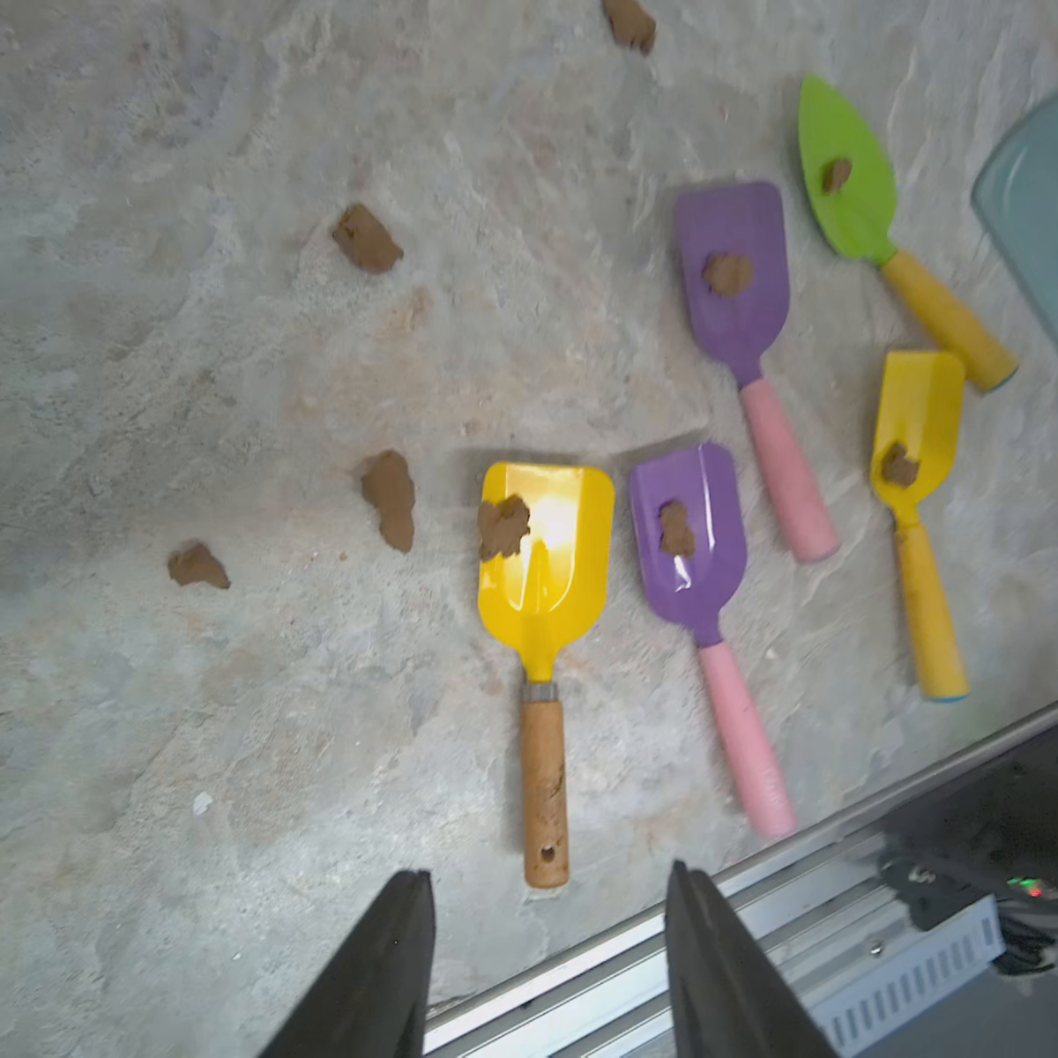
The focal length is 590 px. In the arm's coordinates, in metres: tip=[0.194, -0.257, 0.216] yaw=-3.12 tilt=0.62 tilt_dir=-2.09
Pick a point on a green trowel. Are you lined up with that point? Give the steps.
Green trowel: at (847, 179)
Going straight down, the gripper lands at: (408, 692)
Gap right in the image ≈ 0.266 m
Gap up in the image ≈ 0.285 m
Image right, in the arm's axes = (cos(yaw), sin(yaw)) = (cos(-3.12), sin(-3.12)) = (-1.000, -0.022)
Image up, in the arm's axes = (-sin(yaw), cos(yaw)) = (0.022, -1.000)
Move = gap right × image right + gap up × image up = 0.266 × (-1.000, -0.022) + 0.285 × (0.022, -1.000) = (-0.260, -0.291) m
New position = tip + move = (0.194, -0.257) + (-0.260, -0.291) = (-0.066, -0.548) m
Length of the move = √((-0.260)² + (-0.291)²) = 0.390 m
Lined up (within 0.02 m)? 0.390 ≥ 0.02, so no
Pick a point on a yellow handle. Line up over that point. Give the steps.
Yellow handle: at (917, 441)
Going straight down, the gripper lands at: (408, 692)
Gap right in the image ≈ 0.313 m
Gap up in the image ≈ 0.132 m
Image right, in the arm's axes = (cos(yaw), sin(yaw)) = (cos(-3.12), sin(-3.12)) = (-1.000, -0.022)
Image up, in the arm's axes = (-sin(yaw), cos(yaw)) = (0.022, -1.000)
Move = gap right × image right + gap up × image up = 0.313 × (-1.000, -0.022) + 0.132 × (0.022, -1.000) = (-0.310, -0.139) m
New position = tip + move = (0.194, -0.257) + (-0.310, -0.139) = (-0.116, -0.396) m
Length of the move = √((-0.310)² + (-0.139)²) = 0.340 m
Lined up before moving (within 0.02 m)? 0.340 ≥ 0.02, so no
